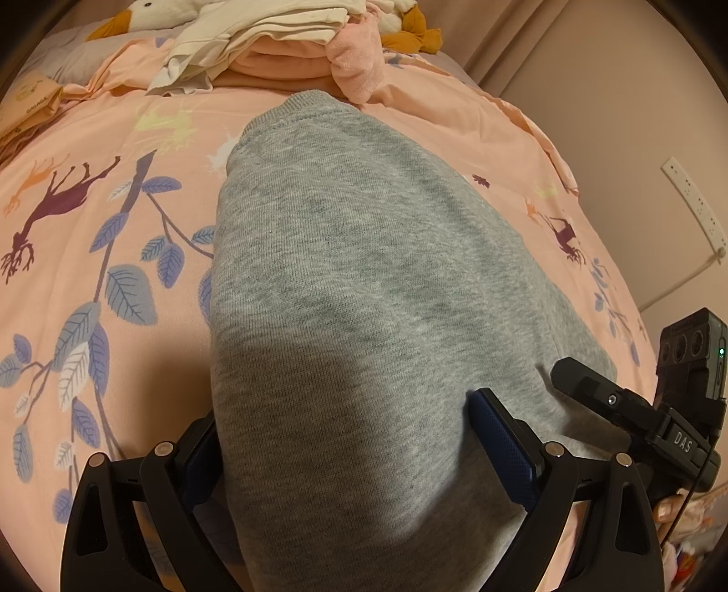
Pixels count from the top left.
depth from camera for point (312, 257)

Close to 8.5 centimetres.

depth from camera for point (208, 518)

Close to 7.2 centimetres.

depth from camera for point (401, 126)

Close to 29.2 centimetres.

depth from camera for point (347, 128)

Close to 11.2 centimetres.

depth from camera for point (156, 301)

Close to 10.3 centimetres.

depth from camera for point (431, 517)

Close to 7.8 centimetres.

